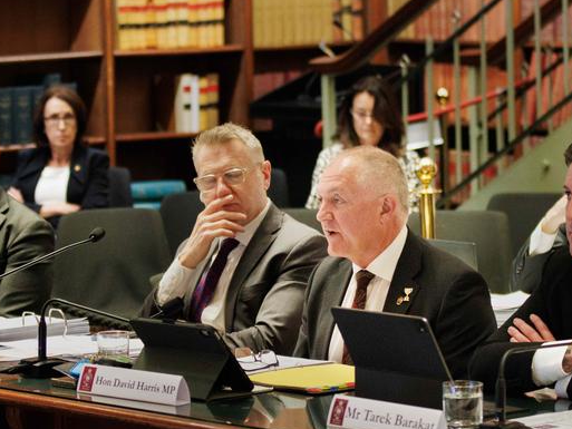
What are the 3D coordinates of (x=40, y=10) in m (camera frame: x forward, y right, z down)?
(13.85, -1.32, -1.10)

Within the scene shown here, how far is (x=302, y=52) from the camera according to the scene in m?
15.3

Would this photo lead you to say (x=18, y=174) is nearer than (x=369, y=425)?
No

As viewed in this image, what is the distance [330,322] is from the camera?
20.8ft

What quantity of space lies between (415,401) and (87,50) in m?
9.25

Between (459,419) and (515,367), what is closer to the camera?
(459,419)

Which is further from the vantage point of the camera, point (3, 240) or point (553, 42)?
point (553, 42)

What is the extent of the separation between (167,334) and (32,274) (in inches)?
107

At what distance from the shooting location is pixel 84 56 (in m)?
13.6

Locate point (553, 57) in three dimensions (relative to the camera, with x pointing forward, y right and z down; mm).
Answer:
(14212, 1478, -869)

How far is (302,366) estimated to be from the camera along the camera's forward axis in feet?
19.3

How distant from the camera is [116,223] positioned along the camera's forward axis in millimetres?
9654

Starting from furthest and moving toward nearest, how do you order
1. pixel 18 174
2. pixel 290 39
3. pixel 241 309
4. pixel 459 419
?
pixel 290 39 > pixel 18 174 > pixel 241 309 > pixel 459 419

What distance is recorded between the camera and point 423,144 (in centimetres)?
1257

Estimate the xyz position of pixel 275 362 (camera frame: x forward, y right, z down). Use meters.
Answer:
(5.93, -0.02, 0.34)

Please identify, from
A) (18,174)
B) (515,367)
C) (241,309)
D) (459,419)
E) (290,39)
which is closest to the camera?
(459,419)

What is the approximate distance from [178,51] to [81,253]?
477 centimetres

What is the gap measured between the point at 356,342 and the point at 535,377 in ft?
1.68

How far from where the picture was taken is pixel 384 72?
13.9 metres

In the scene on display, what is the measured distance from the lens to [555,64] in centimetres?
1316

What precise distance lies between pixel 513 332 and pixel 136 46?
336 inches

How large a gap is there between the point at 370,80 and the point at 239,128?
14.3 ft

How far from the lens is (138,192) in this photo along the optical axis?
1380cm
